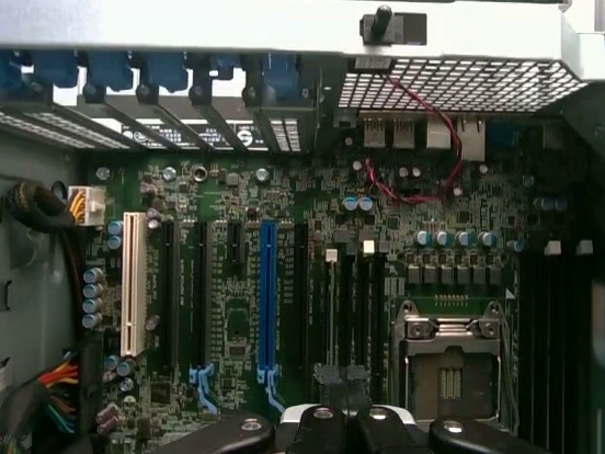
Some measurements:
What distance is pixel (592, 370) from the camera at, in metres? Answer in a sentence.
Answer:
Relative to the camera, pixel (592, 370) sits at a depth of 0.27 m.
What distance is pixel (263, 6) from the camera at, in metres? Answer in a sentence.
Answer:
Relative to the camera, pixel (263, 6) sits at a depth of 0.12 m.
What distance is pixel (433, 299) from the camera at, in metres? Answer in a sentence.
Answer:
Relative to the camera, pixel (433, 299) sits at a depth of 0.27 m.
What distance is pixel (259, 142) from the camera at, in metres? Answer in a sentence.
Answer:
Relative to the camera, pixel (259, 142) sits at a depth of 0.25 m.
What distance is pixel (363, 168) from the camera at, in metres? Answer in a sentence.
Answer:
Relative to the camera, pixel (363, 168) sits at a depth of 0.27 m.
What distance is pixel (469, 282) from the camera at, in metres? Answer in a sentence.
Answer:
Relative to the camera, pixel (469, 282) sits at a depth of 0.27 m.
